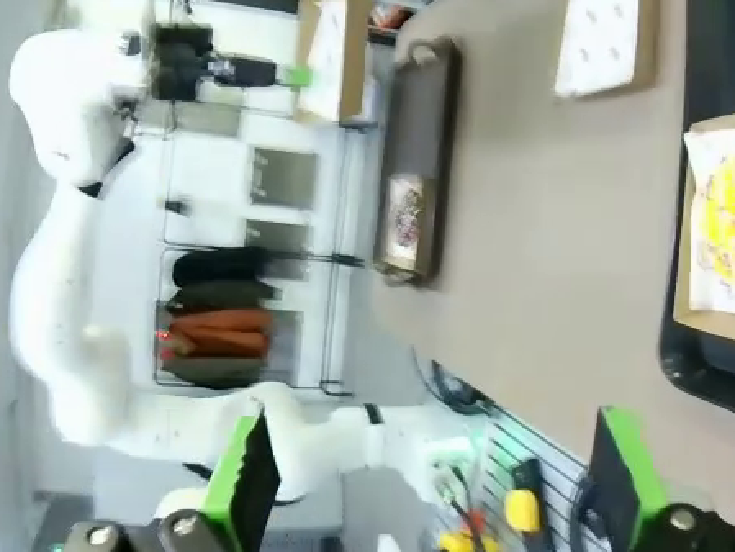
The camera sees the surface at [213, 166] at a depth of 416 cm.
Of the surface at [241, 261] and the surface at [734, 176], the one with the larger depth is the surface at [241, 261].
The surface at [18, 521] lies at a distance from the surface at [213, 166] of about 296 cm.
The depth of the surface at [18, 521] is 347 cm.
distance from the surface at [336, 166] to the surface at [243, 361] is roughly 160 cm
Measured from the camera, the surface at [243, 361] is 407 cm away.
The surface at [269, 164] is at a depth of 431 cm.
Seen from the camera, the surface at [336, 166] lies at a depth of 445 cm.
